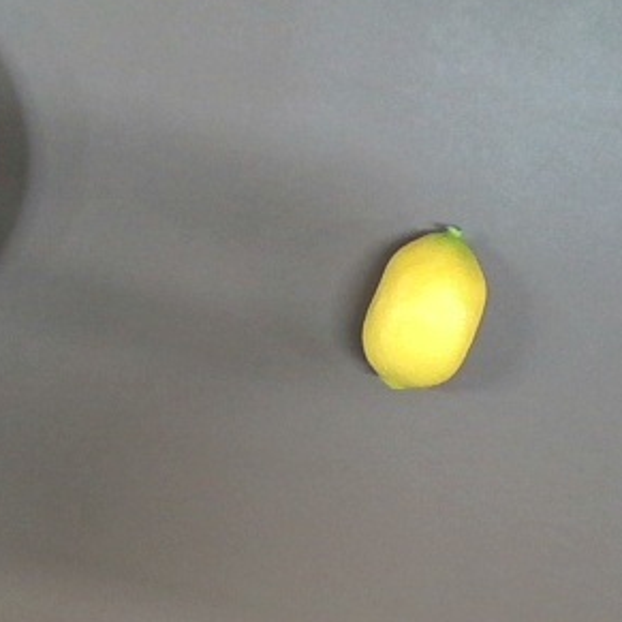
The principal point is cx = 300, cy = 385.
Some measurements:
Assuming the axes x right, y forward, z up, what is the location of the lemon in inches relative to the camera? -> 2.6, 16.8, 1.6
